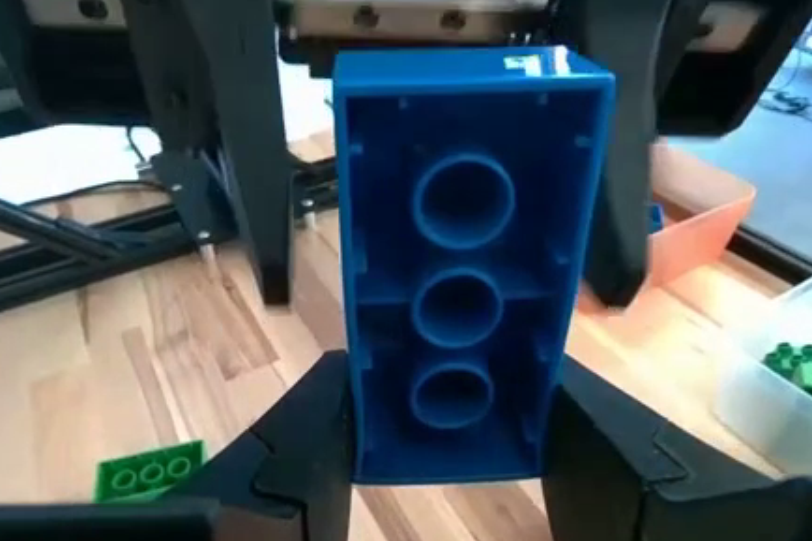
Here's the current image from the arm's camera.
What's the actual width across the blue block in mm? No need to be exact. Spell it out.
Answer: thirty-three millimetres
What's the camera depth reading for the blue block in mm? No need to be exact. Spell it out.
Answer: eighty-nine millimetres
